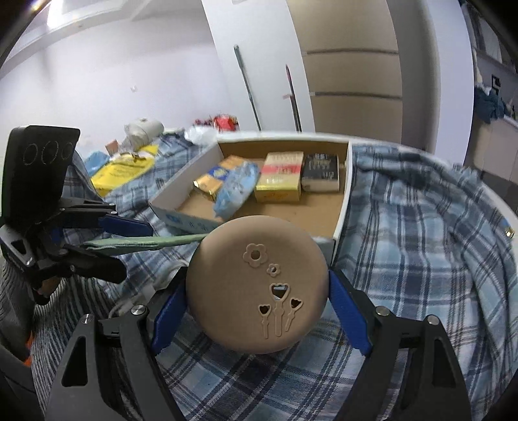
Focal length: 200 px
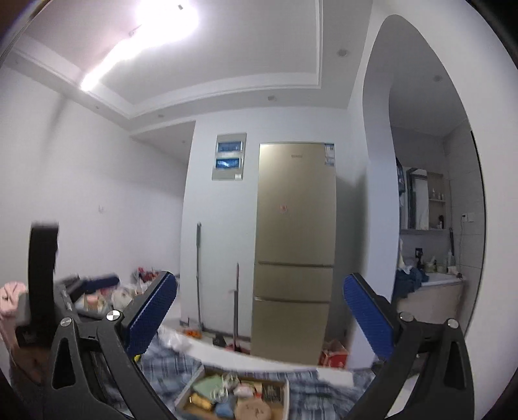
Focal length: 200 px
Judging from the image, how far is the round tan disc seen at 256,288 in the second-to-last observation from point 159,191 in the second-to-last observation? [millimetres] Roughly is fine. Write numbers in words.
two hundred thirty millimetres
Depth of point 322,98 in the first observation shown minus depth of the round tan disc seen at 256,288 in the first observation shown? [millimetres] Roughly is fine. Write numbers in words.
eight hundred twenty-one millimetres
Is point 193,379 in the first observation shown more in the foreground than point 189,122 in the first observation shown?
yes
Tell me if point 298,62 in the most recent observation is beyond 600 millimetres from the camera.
yes
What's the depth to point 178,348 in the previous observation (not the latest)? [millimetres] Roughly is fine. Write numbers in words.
one hundred thirty-six millimetres
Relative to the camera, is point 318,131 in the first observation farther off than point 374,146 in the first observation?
yes
